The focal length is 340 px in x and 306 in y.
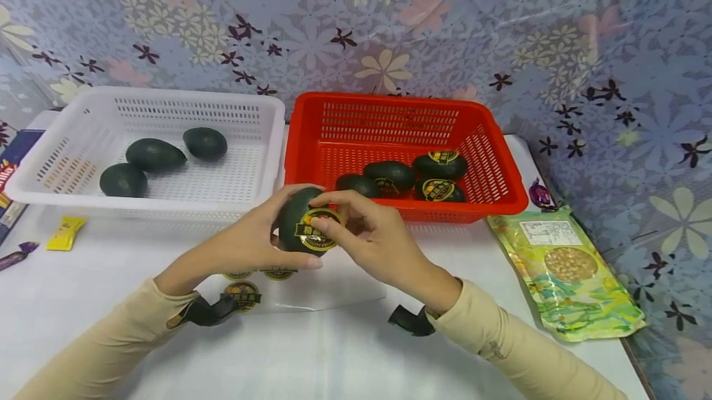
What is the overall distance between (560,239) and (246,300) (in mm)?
475

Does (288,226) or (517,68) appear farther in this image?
(517,68)

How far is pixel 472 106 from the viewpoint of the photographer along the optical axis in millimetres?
626

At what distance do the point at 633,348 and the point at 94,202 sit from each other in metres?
0.834

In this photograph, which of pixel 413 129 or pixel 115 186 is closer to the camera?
pixel 115 186

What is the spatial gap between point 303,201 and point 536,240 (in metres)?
0.379

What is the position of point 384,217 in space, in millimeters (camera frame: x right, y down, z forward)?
(27, 18, 327)

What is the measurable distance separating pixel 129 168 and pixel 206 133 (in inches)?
5.30

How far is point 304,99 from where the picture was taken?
0.576 metres

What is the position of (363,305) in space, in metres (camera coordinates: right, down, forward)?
(0.009, 0.162, 0.478)

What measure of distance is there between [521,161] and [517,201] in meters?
0.258

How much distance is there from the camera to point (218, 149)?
57.9 centimetres

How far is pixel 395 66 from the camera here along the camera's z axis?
1.892 feet

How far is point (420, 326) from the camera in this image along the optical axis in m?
0.381

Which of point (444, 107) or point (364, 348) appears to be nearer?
point (364, 348)

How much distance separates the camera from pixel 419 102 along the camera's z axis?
634 millimetres

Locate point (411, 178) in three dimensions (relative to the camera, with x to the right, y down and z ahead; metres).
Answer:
(0.093, -0.040, 0.585)

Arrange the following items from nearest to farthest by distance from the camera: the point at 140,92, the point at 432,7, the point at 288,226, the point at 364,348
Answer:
1. the point at 288,226
2. the point at 364,348
3. the point at 432,7
4. the point at 140,92

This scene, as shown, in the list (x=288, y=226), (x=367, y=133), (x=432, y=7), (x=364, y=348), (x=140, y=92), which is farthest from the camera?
(x=367, y=133)

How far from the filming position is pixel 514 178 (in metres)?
0.530

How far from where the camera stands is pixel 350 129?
2.418 ft

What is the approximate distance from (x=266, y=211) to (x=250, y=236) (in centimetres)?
3.4

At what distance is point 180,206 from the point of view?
1.718ft
